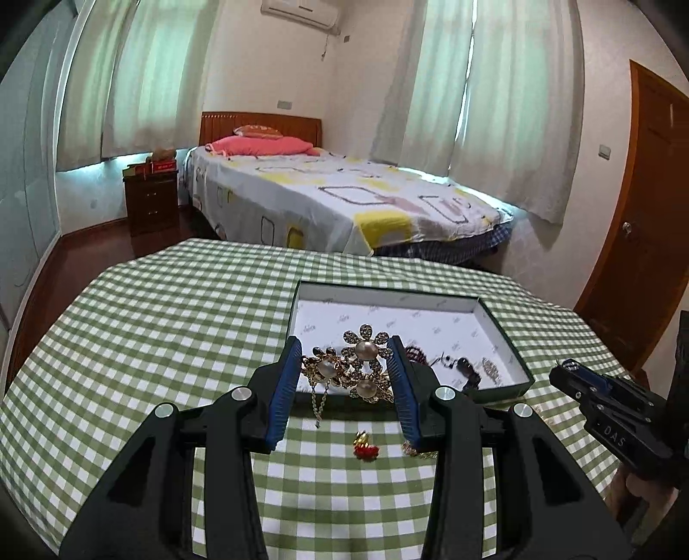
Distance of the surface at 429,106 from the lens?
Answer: The camera is 1.66 metres from the surface at 429,106.
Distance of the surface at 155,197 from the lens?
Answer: The camera is 1.58 metres from the surface at 155,197.
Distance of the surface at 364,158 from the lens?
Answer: The camera is 2.39 metres from the surface at 364,158.
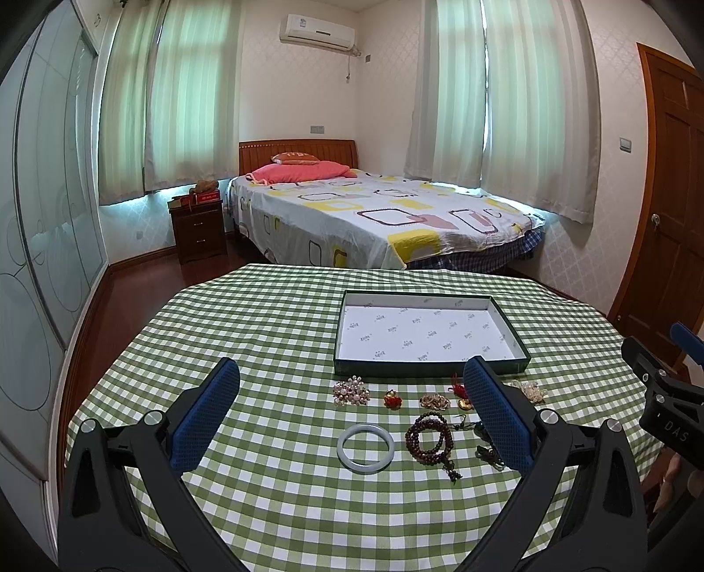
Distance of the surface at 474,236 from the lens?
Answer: The camera is 1.04 metres from the surface at 474,236.
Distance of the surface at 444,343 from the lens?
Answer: The camera is 0.47 metres from the surface at 444,343.
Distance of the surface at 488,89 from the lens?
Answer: The camera is 1.47 metres from the surface at 488,89.
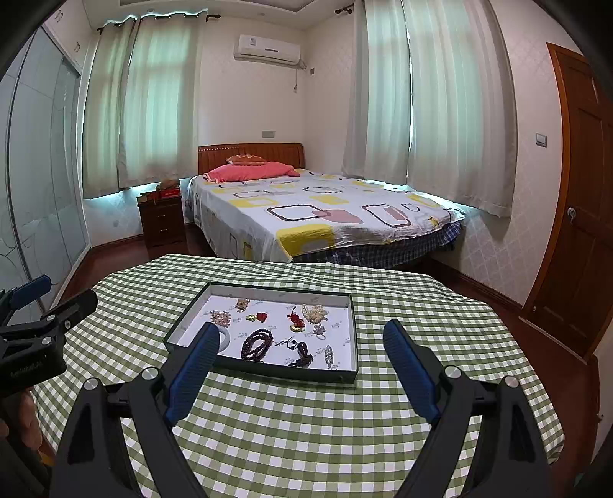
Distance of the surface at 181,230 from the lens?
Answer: The camera is 2.15 metres from the surface at 181,230.
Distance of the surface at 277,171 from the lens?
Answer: The camera is 2.30 metres from the surface at 277,171.
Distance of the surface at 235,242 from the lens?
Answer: The camera is 1.05 metres from the surface at 235,242.
